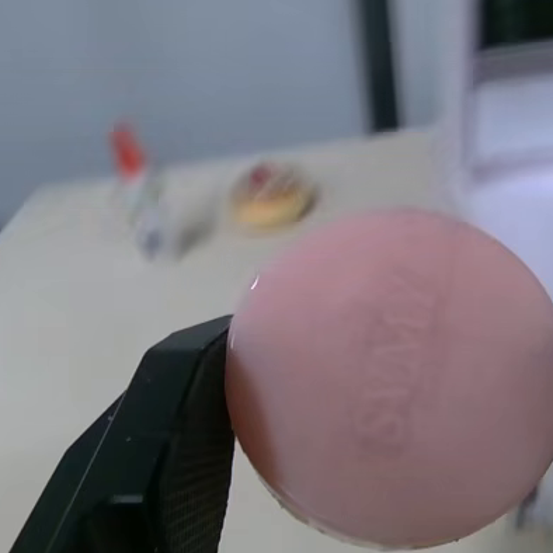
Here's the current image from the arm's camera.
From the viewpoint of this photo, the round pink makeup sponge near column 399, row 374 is 8 centimeters away.
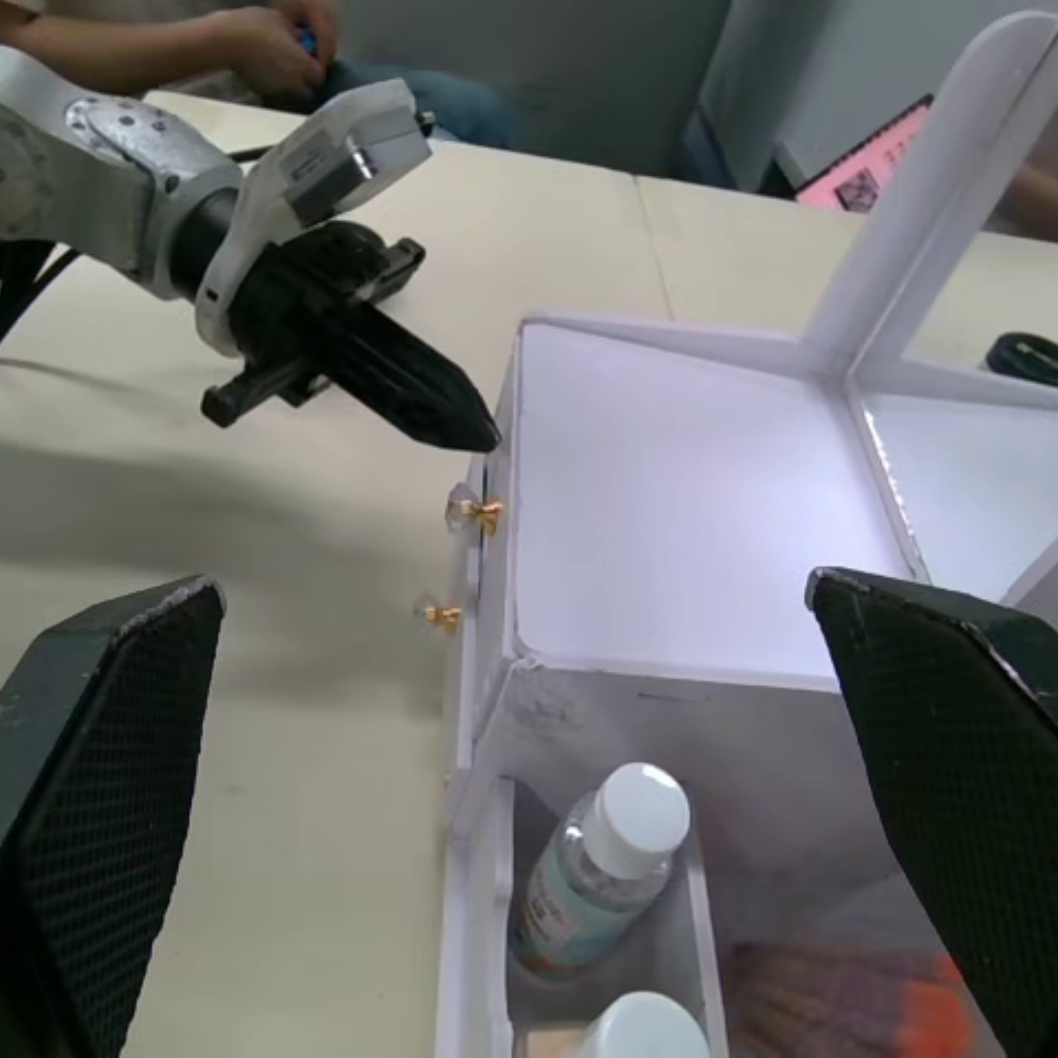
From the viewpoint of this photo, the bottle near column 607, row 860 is 21 centimeters away.
